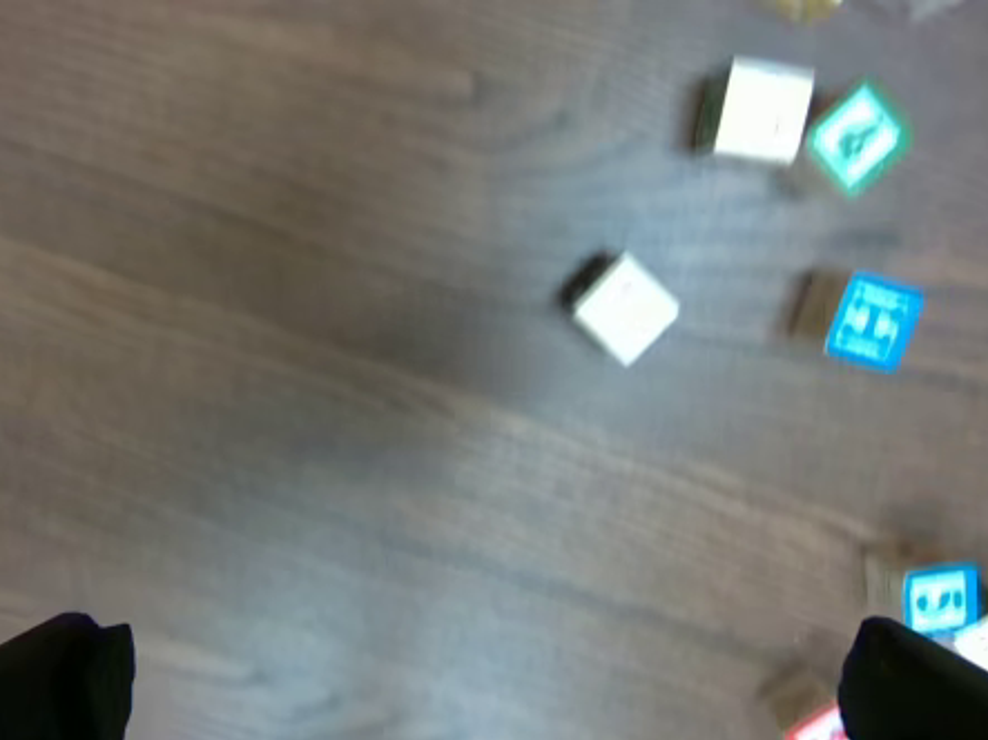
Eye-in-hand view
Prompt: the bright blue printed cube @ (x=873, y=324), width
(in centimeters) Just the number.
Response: 3.0

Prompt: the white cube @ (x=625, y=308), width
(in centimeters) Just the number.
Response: 3.2

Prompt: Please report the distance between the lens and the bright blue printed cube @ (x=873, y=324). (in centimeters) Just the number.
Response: 27.6

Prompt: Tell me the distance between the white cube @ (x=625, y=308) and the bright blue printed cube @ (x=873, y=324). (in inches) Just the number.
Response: 3.8

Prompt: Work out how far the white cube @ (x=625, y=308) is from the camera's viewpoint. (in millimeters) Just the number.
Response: 276

